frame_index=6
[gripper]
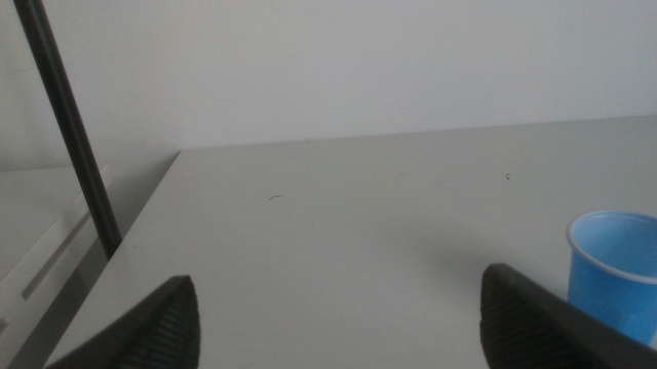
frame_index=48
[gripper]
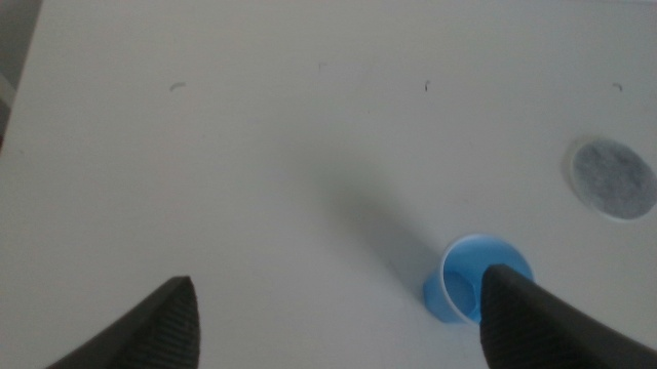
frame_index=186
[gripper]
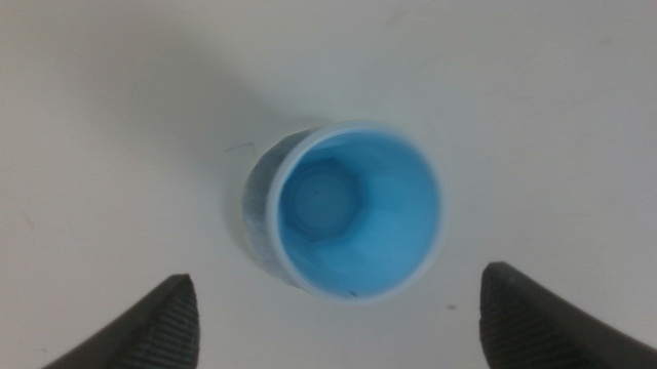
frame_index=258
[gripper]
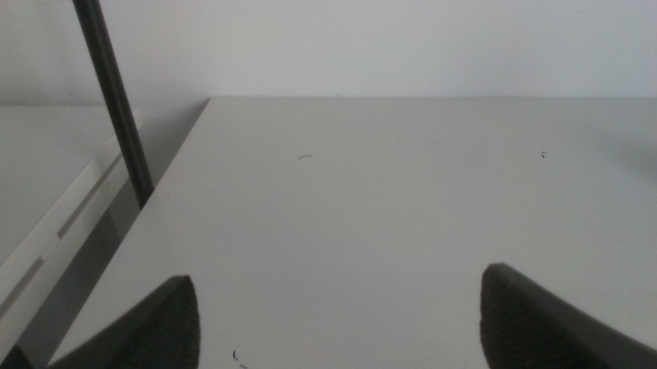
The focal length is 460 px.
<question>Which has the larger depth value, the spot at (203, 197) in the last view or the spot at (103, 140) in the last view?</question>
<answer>the spot at (103, 140) in the last view</answer>
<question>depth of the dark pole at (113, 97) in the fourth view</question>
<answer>41.5 cm</answer>
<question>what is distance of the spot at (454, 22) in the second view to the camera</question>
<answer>55.4 cm</answer>
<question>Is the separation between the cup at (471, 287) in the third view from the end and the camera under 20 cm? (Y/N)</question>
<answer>N</answer>
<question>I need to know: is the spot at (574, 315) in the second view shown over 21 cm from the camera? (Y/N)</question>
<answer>N</answer>
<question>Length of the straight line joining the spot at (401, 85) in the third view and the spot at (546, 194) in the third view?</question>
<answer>11.4 cm</answer>
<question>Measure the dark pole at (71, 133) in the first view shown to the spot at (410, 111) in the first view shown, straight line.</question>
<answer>40.8 cm</answer>
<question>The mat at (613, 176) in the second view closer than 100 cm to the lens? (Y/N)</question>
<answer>Y</answer>
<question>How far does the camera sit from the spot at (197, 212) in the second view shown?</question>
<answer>40.9 cm</answer>
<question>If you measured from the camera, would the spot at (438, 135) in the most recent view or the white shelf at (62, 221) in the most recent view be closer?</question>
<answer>the white shelf at (62, 221) in the most recent view</answer>
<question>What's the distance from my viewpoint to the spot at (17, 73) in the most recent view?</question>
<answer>63.4 cm</answer>
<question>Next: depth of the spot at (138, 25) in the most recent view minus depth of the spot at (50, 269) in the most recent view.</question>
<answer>17.8 cm</answer>
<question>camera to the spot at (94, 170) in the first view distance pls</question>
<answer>43.9 cm</answer>
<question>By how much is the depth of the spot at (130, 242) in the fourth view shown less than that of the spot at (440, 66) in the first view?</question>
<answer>20.8 cm</answer>
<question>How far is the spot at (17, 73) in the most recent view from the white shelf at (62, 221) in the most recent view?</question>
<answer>31.9 cm</answer>
